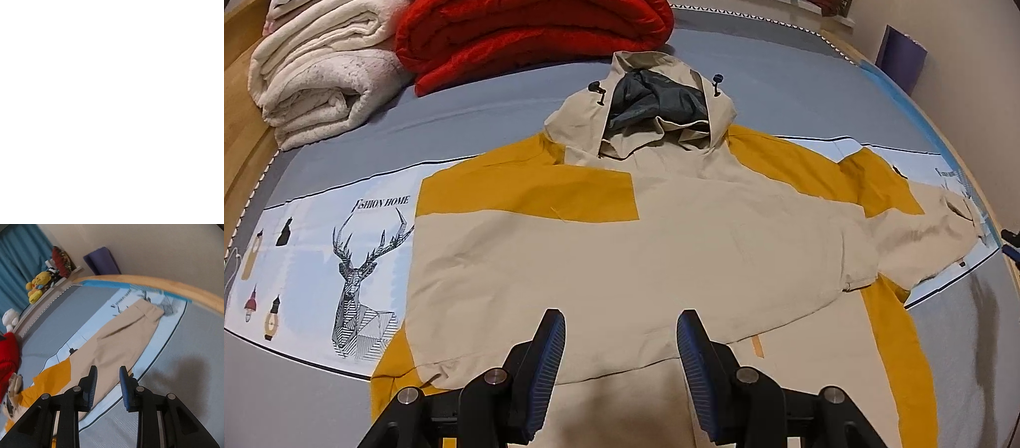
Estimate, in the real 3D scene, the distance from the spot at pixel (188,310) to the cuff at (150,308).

12.3 cm

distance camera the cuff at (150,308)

30.5 cm

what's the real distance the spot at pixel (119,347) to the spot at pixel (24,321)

107.6 cm

